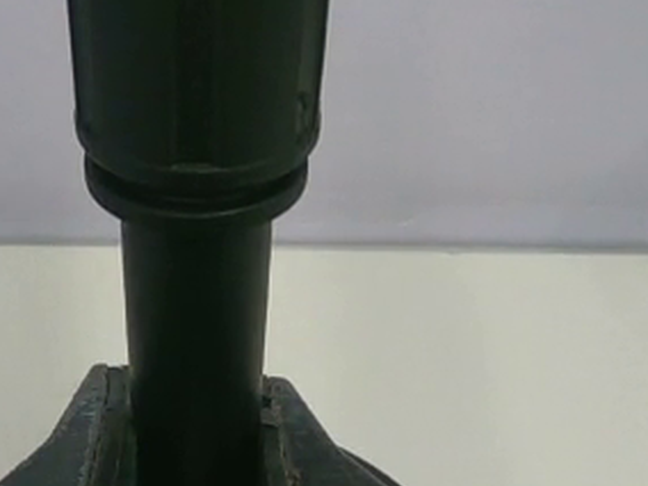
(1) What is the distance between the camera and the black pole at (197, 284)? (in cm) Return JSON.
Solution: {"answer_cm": 9.5}
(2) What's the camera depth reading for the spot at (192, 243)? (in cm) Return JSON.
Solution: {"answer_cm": 9.1}
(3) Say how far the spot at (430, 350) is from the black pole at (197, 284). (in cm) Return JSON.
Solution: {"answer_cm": 27.6}
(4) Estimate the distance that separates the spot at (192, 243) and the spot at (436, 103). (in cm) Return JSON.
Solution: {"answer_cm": 29.0}
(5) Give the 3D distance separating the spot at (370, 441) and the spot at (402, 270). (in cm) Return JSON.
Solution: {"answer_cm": 9.0}
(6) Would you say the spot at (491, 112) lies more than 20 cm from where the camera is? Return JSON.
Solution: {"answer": true}
